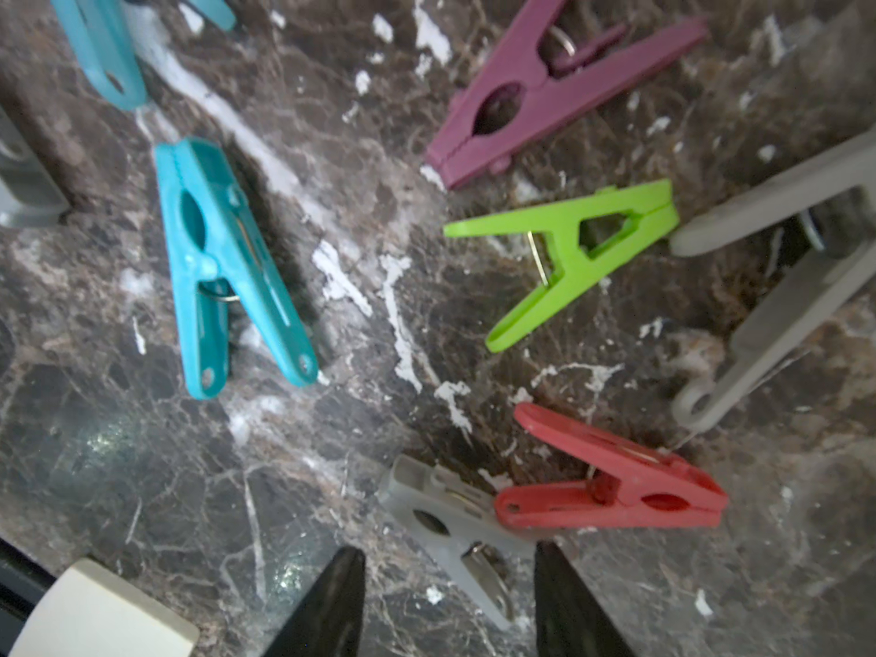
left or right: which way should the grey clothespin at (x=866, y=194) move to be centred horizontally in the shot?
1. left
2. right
1
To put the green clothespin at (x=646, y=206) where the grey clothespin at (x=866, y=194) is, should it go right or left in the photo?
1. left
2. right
2
